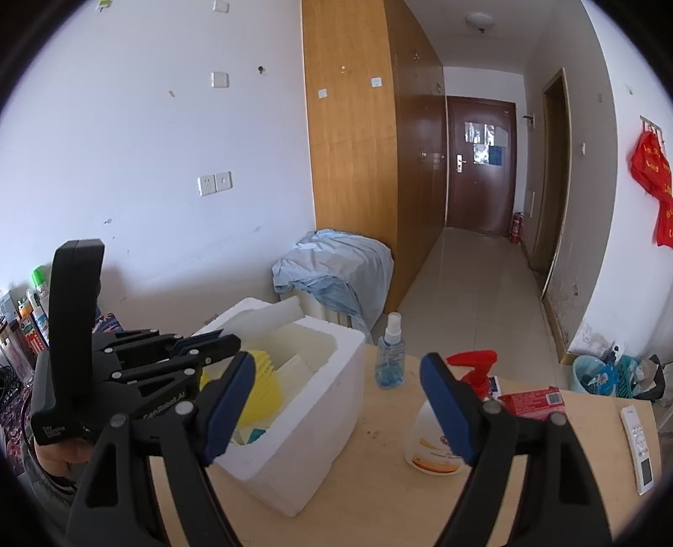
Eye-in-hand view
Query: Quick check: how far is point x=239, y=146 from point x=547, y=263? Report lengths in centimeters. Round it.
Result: 296
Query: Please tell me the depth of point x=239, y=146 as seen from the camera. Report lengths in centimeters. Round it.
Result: 106
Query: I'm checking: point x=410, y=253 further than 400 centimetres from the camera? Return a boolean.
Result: false
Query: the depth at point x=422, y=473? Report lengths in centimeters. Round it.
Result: 24
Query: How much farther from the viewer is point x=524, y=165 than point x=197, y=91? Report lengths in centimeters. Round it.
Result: 182
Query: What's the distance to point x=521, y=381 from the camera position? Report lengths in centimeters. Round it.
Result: 110
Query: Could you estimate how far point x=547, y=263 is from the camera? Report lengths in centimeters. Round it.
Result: 208
